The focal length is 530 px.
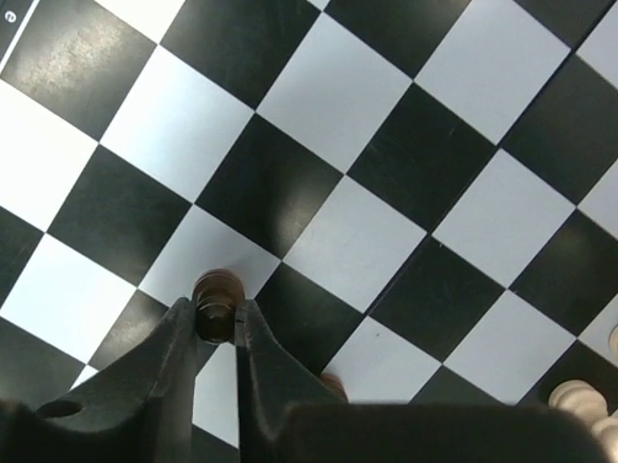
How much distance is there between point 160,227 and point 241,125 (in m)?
0.038

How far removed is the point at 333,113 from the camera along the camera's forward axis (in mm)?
151

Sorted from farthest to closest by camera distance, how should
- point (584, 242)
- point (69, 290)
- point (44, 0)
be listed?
point (584, 242)
point (69, 290)
point (44, 0)

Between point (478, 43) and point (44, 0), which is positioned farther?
point (478, 43)

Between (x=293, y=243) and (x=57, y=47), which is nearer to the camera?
(x=57, y=47)

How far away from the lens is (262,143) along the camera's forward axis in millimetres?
150

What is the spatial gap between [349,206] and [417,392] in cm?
6.8

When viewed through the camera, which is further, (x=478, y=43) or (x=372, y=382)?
(x=372, y=382)

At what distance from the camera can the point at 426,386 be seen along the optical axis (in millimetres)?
180

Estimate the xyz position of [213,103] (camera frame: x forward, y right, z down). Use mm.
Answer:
(145, -27, -35)

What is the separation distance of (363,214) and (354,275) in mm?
19

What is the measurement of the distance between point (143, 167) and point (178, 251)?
27mm

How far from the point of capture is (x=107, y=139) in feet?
0.467

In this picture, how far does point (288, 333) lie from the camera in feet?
0.547

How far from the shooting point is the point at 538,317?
0.586 ft

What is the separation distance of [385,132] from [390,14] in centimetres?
3.1

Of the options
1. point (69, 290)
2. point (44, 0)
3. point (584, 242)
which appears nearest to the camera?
point (44, 0)

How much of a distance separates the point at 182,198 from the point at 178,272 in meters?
0.023

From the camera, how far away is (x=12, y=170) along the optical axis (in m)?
0.140

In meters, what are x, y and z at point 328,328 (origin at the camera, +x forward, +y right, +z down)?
(0.169, 0.006, 0.031)

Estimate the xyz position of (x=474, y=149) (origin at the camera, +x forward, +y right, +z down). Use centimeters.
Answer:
(16.0, 4.7, -2.4)

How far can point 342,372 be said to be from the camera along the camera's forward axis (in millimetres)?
174

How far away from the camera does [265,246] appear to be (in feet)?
0.518
